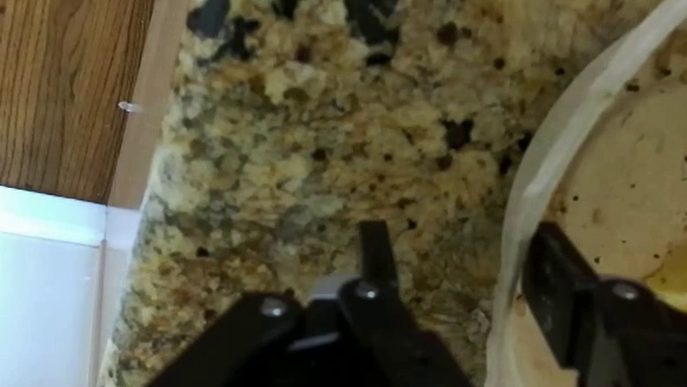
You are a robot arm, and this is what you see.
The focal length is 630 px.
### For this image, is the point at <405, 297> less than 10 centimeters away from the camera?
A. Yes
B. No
B

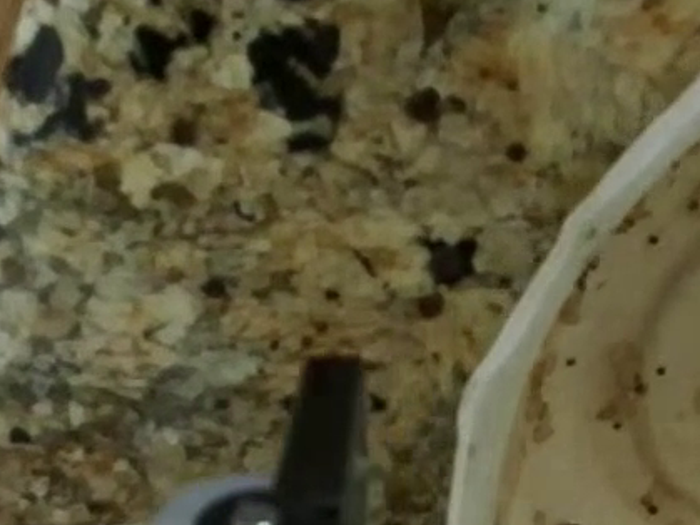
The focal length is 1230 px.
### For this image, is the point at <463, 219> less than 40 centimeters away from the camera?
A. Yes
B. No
A

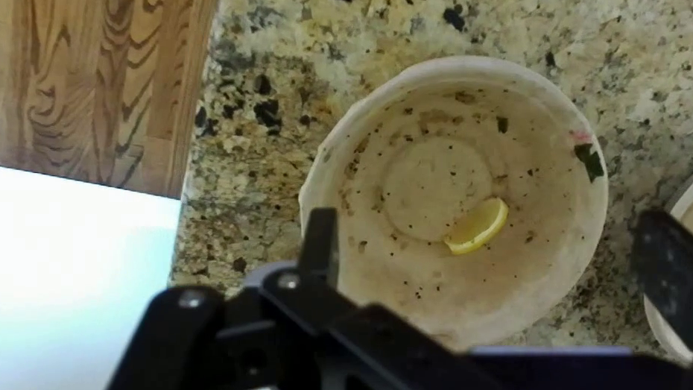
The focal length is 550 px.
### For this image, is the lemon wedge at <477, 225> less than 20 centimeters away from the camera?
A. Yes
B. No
B

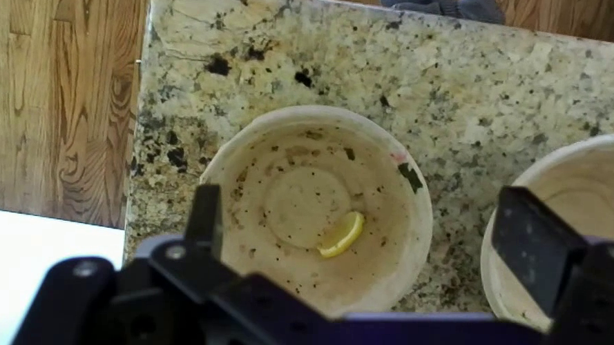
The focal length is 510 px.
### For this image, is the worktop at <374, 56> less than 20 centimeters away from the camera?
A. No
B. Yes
A

